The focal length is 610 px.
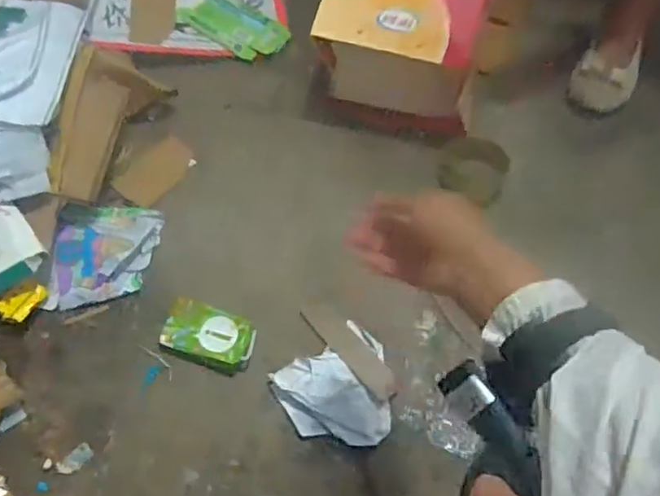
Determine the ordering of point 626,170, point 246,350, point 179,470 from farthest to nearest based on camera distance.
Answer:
point 626,170, point 246,350, point 179,470

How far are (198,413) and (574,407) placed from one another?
49.0 cm

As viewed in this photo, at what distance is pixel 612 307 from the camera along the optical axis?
0.961 meters

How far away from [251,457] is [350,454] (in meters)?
0.121

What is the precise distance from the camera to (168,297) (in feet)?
2.579

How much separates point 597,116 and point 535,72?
0.469 feet

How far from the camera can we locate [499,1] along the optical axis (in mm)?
1119

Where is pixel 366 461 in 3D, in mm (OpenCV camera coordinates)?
(43, 258, 735)

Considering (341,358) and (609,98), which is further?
(609,98)

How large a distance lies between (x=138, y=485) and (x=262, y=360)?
208mm

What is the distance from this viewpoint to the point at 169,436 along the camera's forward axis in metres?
0.712

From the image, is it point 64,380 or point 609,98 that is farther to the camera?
point 609,98

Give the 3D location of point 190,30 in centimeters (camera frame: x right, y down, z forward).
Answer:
(-23.4, -36.1, 101.6)

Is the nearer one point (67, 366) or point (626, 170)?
point (67, 366)

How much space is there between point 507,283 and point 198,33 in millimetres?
781

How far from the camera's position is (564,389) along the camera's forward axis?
0.356 metres

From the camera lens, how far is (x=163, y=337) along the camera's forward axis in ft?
2.507

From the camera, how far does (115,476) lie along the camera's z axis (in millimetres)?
694

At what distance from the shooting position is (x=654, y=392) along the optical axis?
1.106 ft

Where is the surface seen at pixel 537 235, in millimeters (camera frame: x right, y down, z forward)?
(350, -19, 1087)

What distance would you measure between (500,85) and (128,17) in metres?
0.655

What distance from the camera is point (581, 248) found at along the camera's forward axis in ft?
3.338

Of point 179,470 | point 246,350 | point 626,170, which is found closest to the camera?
point 179,470
